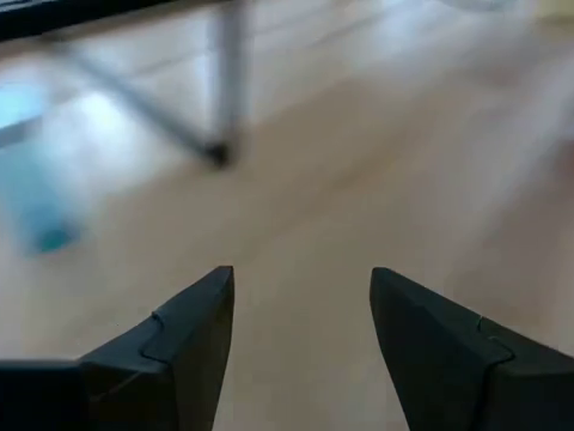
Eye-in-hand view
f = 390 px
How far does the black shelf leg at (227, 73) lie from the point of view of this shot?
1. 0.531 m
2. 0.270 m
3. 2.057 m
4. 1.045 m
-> 2. 0.270 m
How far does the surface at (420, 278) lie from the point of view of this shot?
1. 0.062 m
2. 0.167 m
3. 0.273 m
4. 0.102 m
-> 2. 0.167 m
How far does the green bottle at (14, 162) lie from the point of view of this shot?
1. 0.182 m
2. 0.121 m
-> 1. 0.182 m
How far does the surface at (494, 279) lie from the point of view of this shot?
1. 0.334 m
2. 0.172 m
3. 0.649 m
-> 2. 0.172 m
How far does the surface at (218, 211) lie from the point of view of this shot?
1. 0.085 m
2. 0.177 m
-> 2. 0.177 m
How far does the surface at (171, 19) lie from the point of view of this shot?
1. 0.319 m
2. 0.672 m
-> 1. 0.319 m
